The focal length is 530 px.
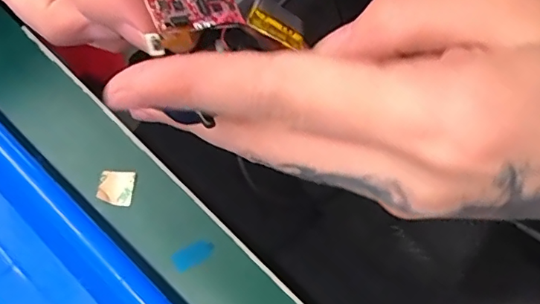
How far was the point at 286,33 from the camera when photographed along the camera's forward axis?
166mm

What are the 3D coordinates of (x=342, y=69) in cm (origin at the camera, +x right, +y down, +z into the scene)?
(1.7, -1.9, 12.2)

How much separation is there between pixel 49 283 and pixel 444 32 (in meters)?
0.173

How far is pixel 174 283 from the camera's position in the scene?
216 millimetres

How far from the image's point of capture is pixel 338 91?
0.122 metres

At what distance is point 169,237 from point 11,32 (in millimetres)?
138

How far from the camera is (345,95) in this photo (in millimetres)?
122

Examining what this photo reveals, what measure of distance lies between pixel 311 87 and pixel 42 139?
0.171 meters

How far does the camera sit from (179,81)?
0.128 metres

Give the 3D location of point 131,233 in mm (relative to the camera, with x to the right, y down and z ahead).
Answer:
(-59, 34, 222)

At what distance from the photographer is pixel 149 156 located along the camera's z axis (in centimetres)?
23.6

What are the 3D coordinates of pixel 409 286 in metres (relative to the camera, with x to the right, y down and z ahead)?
(0.097, 0.094, 0.375)

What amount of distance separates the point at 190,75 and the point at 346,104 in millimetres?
39

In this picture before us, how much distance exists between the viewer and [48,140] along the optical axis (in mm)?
247

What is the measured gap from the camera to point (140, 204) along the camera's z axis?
22.7 centimetres

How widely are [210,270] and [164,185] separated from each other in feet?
0.139

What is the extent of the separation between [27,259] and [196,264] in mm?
69

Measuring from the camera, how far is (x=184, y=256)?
21.9cm
